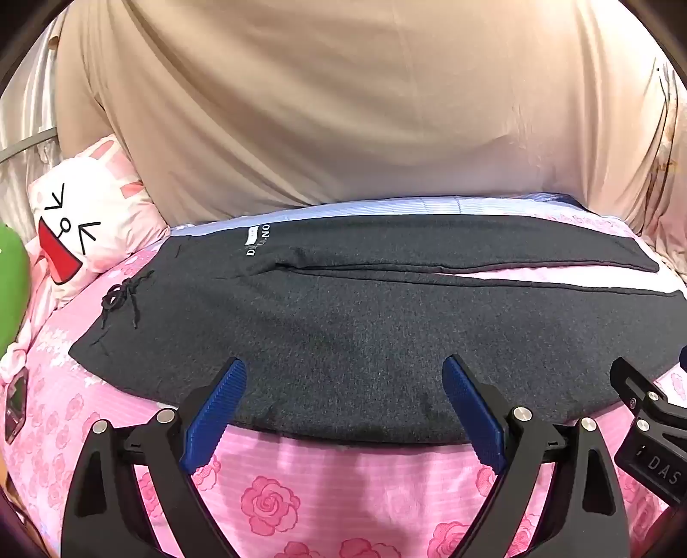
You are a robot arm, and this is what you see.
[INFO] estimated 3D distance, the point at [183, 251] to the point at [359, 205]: 33.0 cm.
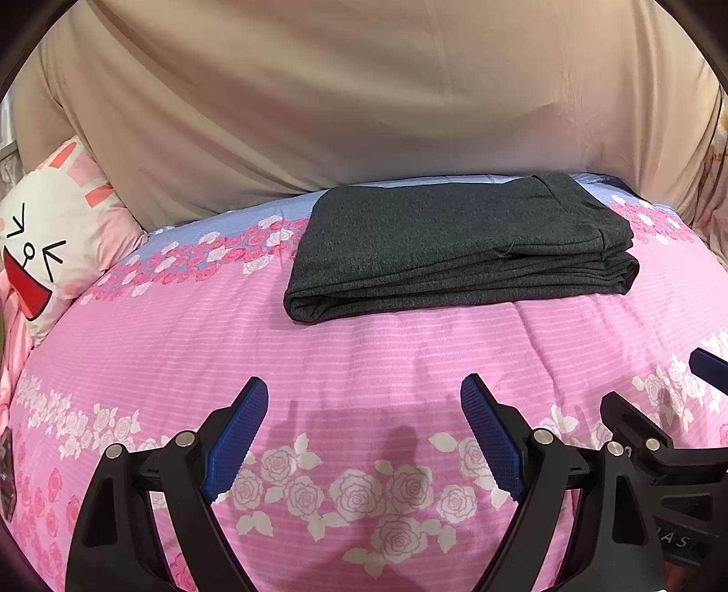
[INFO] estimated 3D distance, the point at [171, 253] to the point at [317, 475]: 40.1 cm.
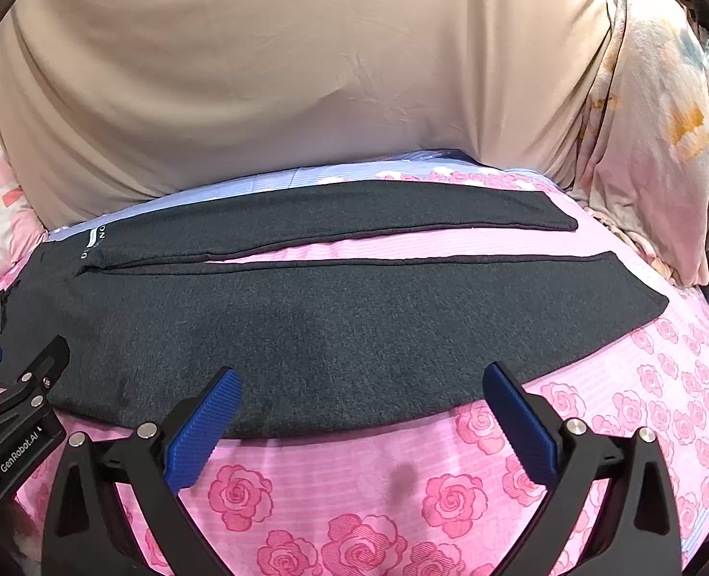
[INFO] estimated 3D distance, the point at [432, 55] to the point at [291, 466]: 52.2 cm.
